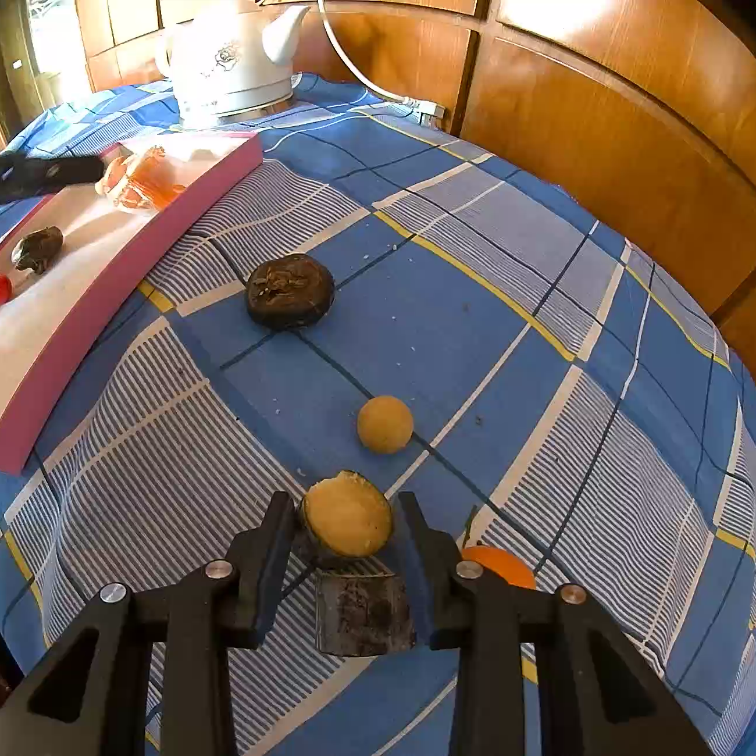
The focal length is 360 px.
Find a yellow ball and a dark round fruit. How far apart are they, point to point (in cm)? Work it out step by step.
Yellow ball: at (385, 423), depth: about 14.4 cm
Dark round fruit: at (291, 289), depth: about 16.5 cm
Offset in the image plane: about 7.6 cm
Depth offset = 16.5 - 14.4 = 2.1 cm
Total distance = sqrt(offset in the image plane^2 + depth offset^2) = sqrt(7.6^2 + 2.1^2) = 7.9 cm
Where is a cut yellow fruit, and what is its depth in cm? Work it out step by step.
Position in the image: (348, 515)
Opposite edges: (321, 480), (377, 552)
Size in pixels = sqrt((377 - 321)^2 + (552 - 480)^2) = 91 px
Physical size: about 3.2 cm
Distance from the camera = focal length * physical size / size in pixels = 360 * 3.2 / 91 = 12.7 cm
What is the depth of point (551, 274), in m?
0.214
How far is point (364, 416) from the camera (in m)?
0.148
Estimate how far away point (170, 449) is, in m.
0.139
